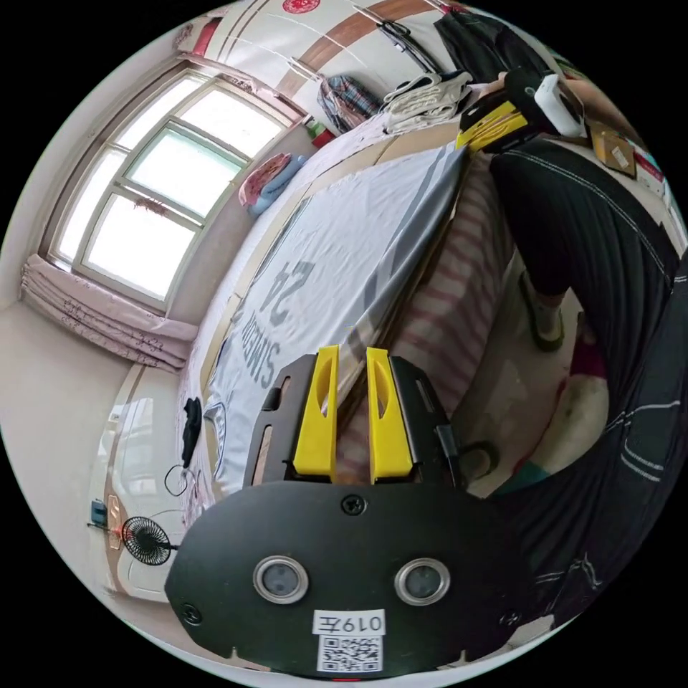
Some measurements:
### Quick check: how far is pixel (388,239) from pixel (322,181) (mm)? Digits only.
880

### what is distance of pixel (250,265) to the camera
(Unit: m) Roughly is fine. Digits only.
1.10

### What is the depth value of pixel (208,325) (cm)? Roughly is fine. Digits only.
166

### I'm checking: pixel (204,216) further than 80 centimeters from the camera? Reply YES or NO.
YES.

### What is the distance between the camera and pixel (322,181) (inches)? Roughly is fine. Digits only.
33

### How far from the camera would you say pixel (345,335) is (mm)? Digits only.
320

